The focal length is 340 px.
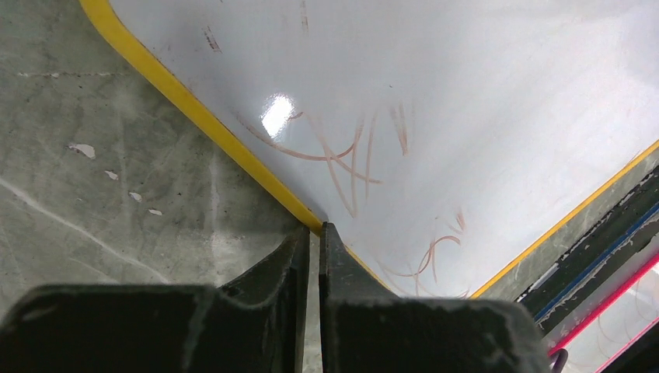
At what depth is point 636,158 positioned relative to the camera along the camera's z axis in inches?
9.46

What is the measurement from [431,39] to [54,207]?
0.141m

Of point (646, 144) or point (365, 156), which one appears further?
point (646, 144)

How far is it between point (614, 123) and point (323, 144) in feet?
0.640

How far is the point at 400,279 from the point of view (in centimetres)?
19.7

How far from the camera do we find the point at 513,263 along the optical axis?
24.4 centimetres

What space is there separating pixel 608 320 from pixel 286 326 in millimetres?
539

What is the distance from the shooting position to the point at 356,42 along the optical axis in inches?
4.51

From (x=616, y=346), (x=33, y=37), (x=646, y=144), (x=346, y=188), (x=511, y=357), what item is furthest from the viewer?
(x=616, y=346)

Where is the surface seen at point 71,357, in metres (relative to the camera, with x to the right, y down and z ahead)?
(-0.023, 0.015, 0.030)

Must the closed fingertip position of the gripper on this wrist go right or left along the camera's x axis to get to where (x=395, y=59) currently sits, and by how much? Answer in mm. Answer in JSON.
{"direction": "right", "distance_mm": 31}

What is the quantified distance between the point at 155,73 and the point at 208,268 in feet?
0.267

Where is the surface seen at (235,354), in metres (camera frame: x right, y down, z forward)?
(-0.012, 0.021, 0.043)

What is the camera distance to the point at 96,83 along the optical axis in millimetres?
93

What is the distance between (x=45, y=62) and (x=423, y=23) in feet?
0.382

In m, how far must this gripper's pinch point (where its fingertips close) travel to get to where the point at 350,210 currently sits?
0.018

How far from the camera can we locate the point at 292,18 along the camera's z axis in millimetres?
103

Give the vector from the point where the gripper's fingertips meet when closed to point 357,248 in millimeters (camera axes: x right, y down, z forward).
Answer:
(21, 12, 18)

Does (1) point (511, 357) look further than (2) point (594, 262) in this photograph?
No

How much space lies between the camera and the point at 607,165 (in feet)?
0.750

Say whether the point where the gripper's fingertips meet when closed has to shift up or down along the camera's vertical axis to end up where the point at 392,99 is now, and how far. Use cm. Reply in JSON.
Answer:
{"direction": "up", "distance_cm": 5.2}

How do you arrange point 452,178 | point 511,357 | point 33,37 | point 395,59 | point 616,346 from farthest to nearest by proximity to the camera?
point 616,346, point 452,178, point 395,59, point 33,37, point 511,357

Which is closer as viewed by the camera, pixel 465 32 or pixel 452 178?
pixel 465 32

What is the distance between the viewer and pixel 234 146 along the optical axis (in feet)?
0.382

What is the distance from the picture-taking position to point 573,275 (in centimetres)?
31.7

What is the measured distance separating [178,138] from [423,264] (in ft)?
0.496

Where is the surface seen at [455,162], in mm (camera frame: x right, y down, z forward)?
(62, -13, 164)
